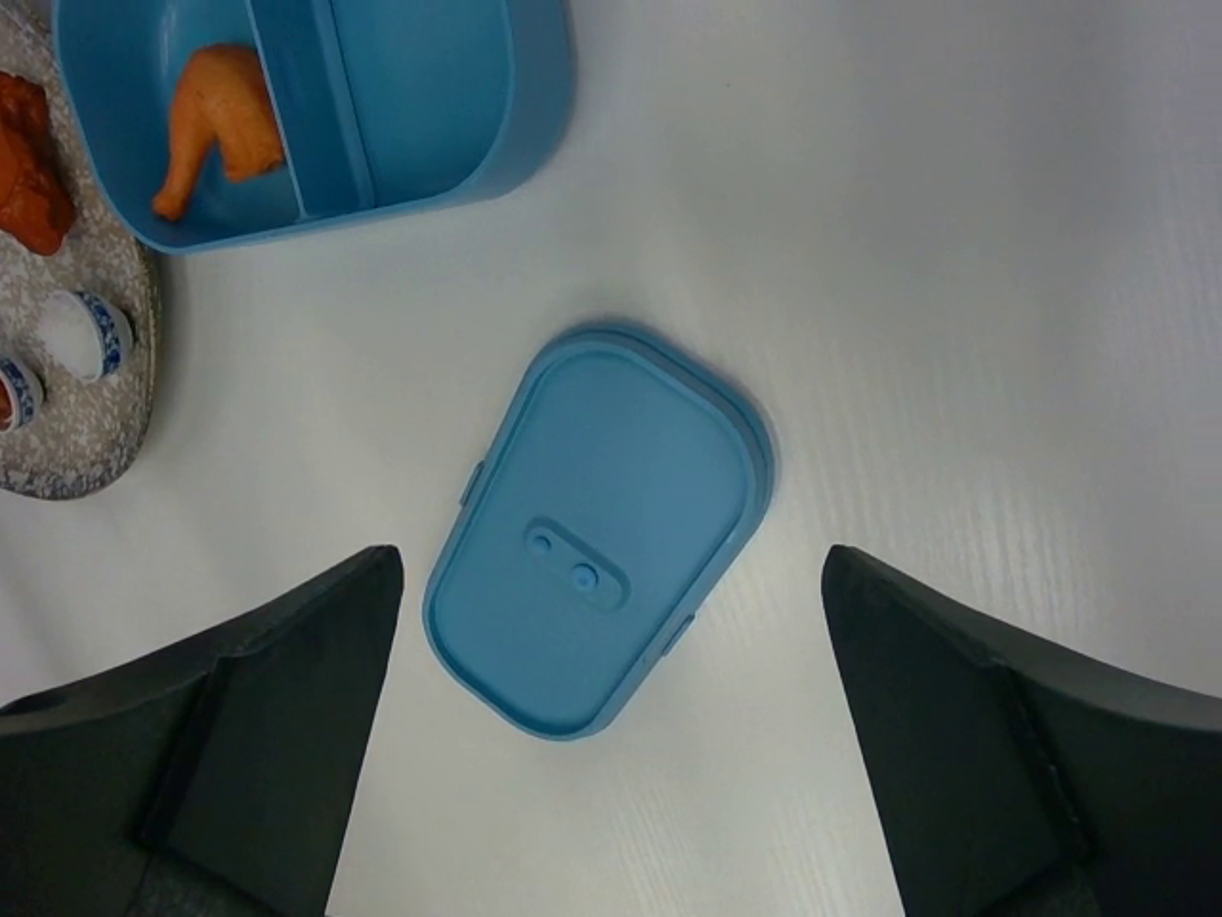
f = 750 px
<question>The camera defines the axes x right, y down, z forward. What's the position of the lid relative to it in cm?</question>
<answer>(0.1, 0.7, 27.5)</answer>
